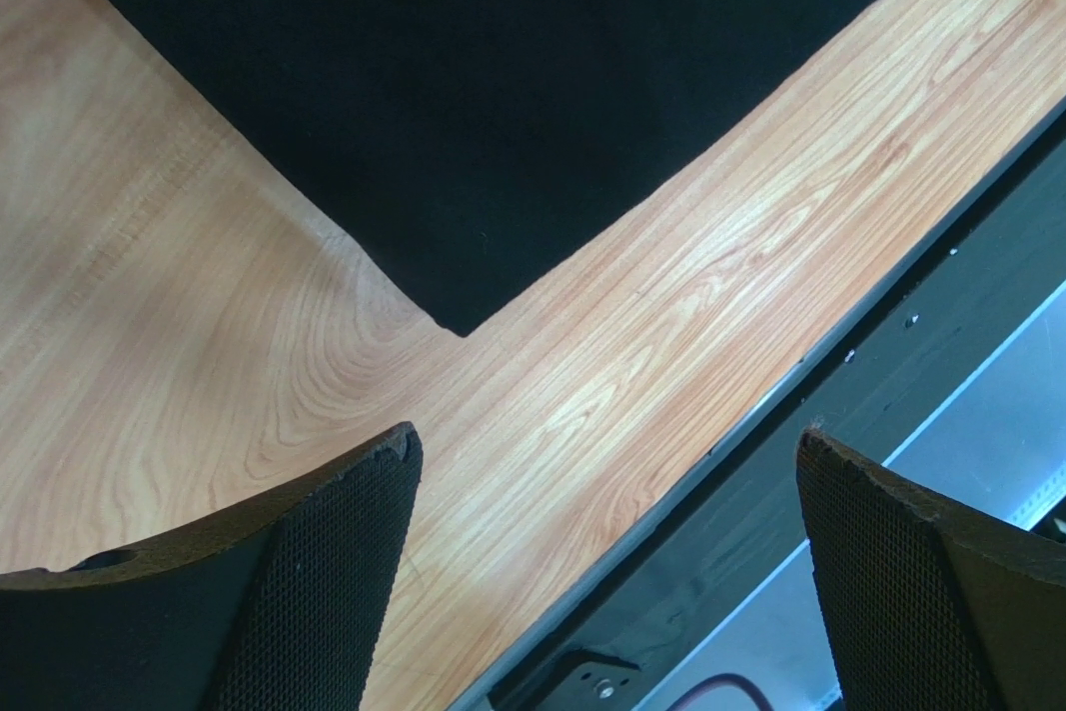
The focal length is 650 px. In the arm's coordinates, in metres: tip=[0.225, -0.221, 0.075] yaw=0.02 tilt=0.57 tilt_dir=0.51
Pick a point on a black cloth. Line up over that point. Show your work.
Black cloth: at (473, 117)
Going straight down, the gripper lands at: (496, 303)
Error right in the picture ≈ -0.006 m
Error up in the picture ≈ 0.060 m
Picture right, in the arm's axes = (cos(yaw), sin(yaw)) = (cos(0.02), sin(0.02)) = (1.000, 0.020)
Picture up, in the arm's axes = (-sin(yaw), cos(yaw)) = (-0.020, 1.000)
Move = error right × picture right + error up × picture up = -0.006 × (1.000, 0.020) + 0.060 × (-0.020, 1.000) = (-0.007, 0.060) m
New position = tip + move = (0.225, -0.221) + (-0.007, 0.060) = (0.218, -0.161) m
Length of the move = √((-0.007)² + 0.060²) = 0.060 m
Lined up already (within 0.02 m)? 0.060 ≥ 0.02, so no
